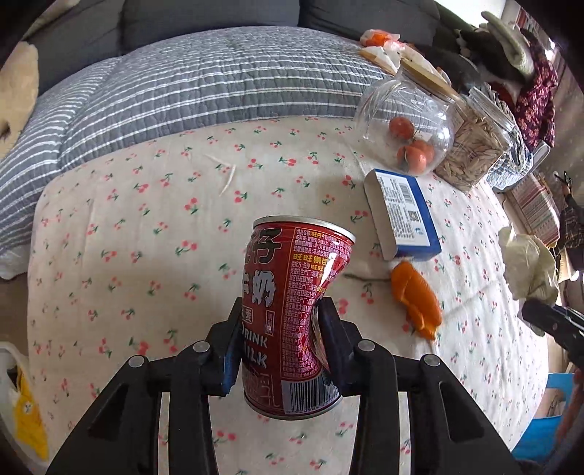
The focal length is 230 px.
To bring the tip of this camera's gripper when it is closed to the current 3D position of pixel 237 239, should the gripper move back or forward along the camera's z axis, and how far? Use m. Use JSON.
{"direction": "forward", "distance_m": 0.046}

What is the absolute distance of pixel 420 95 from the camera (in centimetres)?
16.5

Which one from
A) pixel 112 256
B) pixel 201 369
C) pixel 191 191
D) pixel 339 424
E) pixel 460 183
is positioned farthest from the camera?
pixel 460 183

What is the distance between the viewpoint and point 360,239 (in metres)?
0.191

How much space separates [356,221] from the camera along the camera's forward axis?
19.9 cm

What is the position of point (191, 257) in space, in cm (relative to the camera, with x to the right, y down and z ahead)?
(-7.3, 0.9, 16.4)

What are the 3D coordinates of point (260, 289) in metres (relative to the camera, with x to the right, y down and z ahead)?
(-0.010, 0.017, 0.090)

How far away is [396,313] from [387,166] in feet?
0.562

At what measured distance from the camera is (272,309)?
0.279 feet

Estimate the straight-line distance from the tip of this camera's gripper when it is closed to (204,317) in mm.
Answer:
62

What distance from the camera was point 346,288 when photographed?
0.171m

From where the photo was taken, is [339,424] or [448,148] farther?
[448,148]

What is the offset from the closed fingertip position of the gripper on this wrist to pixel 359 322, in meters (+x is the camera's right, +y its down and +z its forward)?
(0.057, 0.023, 0.029)

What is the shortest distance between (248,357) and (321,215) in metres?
0.144

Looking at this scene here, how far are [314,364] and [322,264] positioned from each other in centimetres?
4.2

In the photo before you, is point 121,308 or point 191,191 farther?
point 191,191

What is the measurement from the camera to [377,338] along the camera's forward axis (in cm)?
15.4

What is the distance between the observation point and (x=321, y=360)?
8.2 centimetres

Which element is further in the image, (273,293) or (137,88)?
(137,88)

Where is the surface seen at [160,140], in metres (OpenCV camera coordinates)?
(-0.149, -0.126, 0.214)

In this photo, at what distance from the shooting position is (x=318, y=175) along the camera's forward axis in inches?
8.58

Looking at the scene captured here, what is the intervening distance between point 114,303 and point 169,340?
5.8 cm

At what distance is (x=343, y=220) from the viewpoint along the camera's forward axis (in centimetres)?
19.9

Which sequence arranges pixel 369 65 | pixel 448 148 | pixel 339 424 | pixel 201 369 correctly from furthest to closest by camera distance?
pixel 369 65
pixel 448 148
pixel 339 424
pixel 201 369

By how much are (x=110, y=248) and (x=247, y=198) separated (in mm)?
135

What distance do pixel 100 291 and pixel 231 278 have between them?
11.9 cm

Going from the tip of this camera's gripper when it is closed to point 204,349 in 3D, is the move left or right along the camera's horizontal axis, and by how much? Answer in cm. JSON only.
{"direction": "left", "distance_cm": 3.0}
